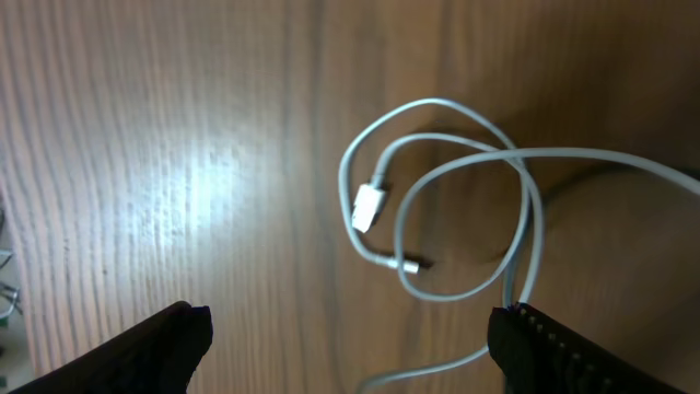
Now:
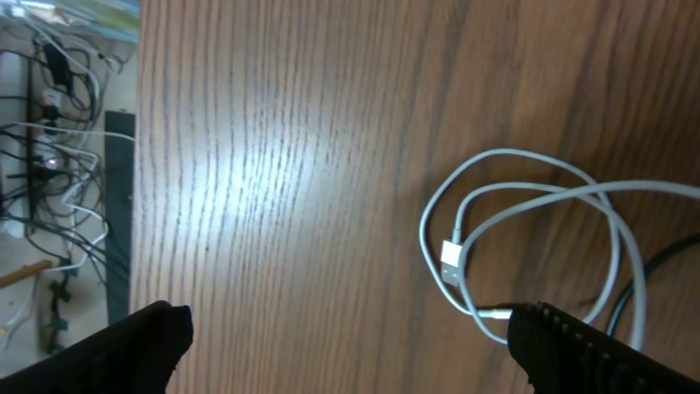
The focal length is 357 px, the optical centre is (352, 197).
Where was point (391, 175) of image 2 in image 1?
[280, 166]
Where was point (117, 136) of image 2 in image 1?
hidden
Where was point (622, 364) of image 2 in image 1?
on the gripper
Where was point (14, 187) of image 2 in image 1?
out of view
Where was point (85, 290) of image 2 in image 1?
[20, 338]
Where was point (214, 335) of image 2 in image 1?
hidden
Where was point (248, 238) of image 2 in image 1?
[147, 252]
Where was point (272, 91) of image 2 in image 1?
[142, 95]
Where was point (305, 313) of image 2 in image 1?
[221, 319]
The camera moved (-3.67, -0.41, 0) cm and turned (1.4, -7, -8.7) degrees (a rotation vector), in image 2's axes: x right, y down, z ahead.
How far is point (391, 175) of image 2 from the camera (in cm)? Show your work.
Same point in image 1: (280, 166)
Lens distortion: small
Without the rotation = (280, 166) rotated by (-1.4, 7, 8.7) degrees = (329, 168)
Disparity in x = 329 - 391 = -62 px
Pixels from centre = 329 - 352 = -23 px
Depth = (focal length × move right - pixels from centre × move ahead) / disparity = (357 × (-3.67) - (-23) × 0) / (-62) = (-1310.19 - 0) / (-62) = -1310.19 / (-62) = 21.1 cm
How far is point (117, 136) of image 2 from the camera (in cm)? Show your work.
Same point in image 1: hidden, so can't triangulate
Depth by eye ≈ 116.5 cm
